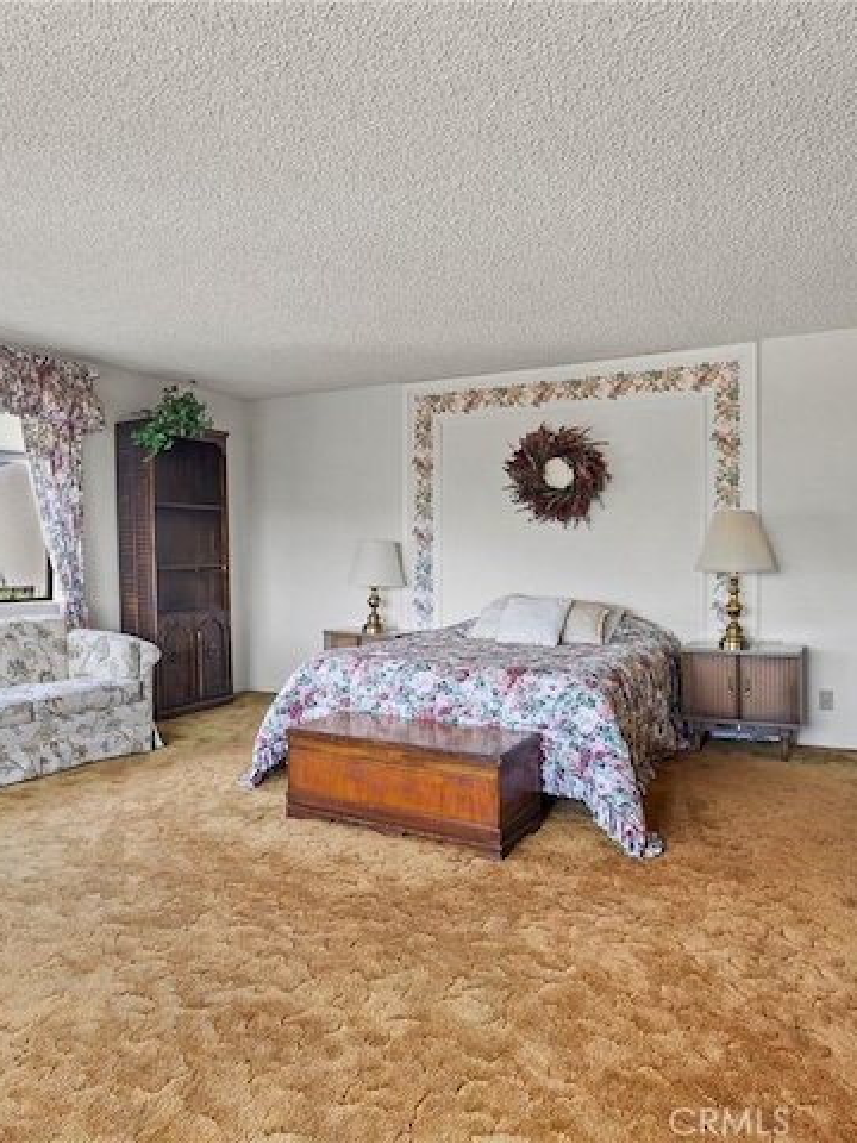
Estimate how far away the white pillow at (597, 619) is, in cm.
490.2
